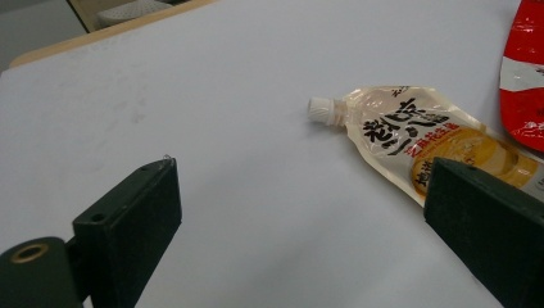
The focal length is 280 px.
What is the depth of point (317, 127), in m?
0.217
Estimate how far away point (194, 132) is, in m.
0.226
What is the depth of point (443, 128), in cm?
18.6
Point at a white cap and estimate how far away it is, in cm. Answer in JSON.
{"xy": [320, 105], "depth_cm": 20.1}
